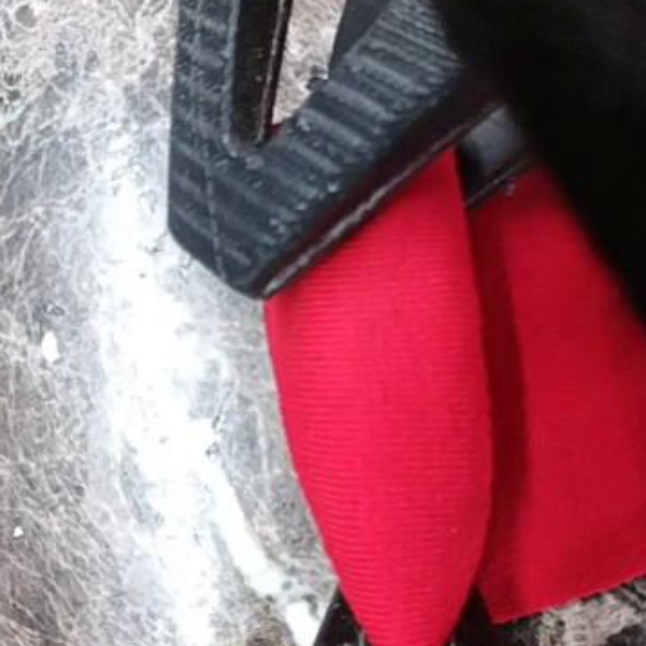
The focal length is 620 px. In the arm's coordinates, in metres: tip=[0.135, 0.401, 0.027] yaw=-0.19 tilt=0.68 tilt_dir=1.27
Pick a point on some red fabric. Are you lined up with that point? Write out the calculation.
Red fabric: at (507, 459)
Where the gripper would land, going straight down: (406, 604)
Gap right in the image ≈ 0.016 m
Gap up in the image ≈ 0.019 m
Image right, in the arm's axes = (cos(yaw), sin(yaw)) = (cos(-0.19), sin(-0.19)) = (0.982, -0.189)
Image up, in the arm's axes = (-sin(yaw), cos(yaw)) = (0.189, 0.982)
Move = gap right · image right + gap up · image up = 0.016 · (0.982, -0.189) + 0.019 · (0.189, 0.982) = (0.019, 0.016) m
New position = tip + move = (0.135, 0.401) + (0.019, 0.016) = (0.154, 0.417) m
Distance to move = √(0.019² + 0.016²) = 0.025 m
Lined up (within 0.02 m)? 0.025 ≥ 0.02, so no
